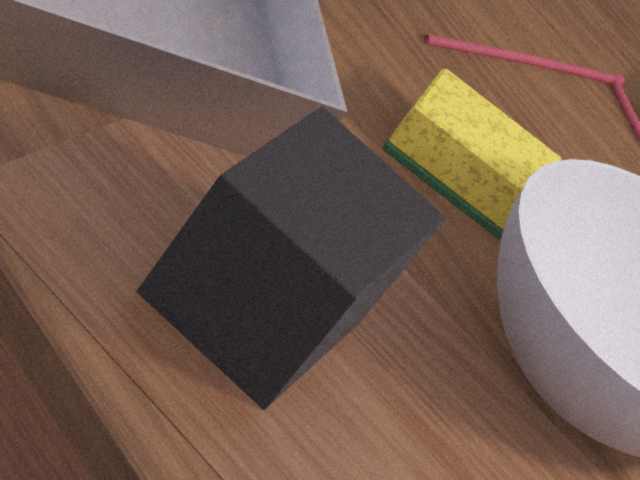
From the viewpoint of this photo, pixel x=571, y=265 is 111.1 cm away.
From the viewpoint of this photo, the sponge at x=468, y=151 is 110.9 cm away.
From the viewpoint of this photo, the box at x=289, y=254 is 87.7 cm away.
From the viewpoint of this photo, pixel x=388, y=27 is 122.9 cm away.
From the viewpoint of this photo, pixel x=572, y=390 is 98.2 cm away.
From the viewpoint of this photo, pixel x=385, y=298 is 103.0 cm away.
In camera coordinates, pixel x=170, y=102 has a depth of 101.2 cm.
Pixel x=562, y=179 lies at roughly 108.0 cm from the camera.
